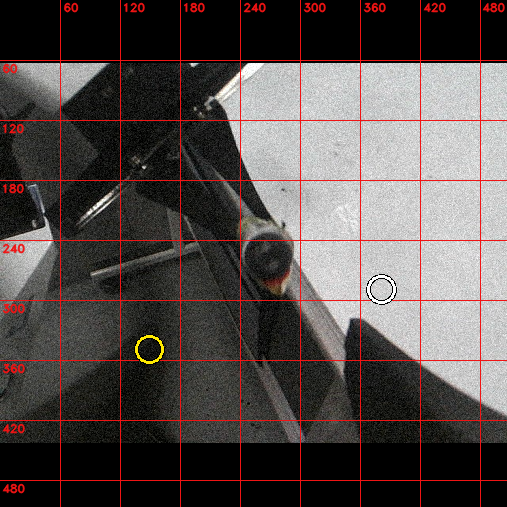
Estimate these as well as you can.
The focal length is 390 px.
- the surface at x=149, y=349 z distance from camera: 95 millimetres
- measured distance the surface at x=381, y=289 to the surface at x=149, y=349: 215 millimetres
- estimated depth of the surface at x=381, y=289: 277 millimetres
